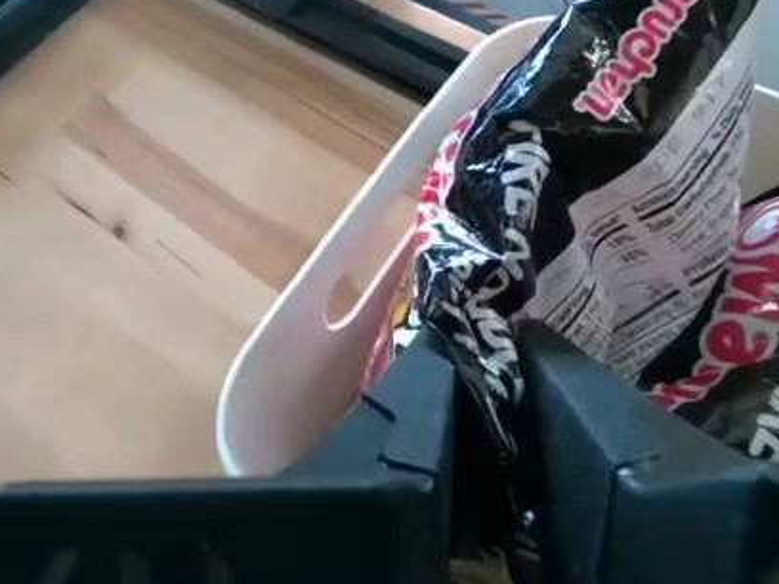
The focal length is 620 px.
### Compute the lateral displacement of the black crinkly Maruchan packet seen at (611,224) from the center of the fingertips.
Something like 2.0 cm to the right.

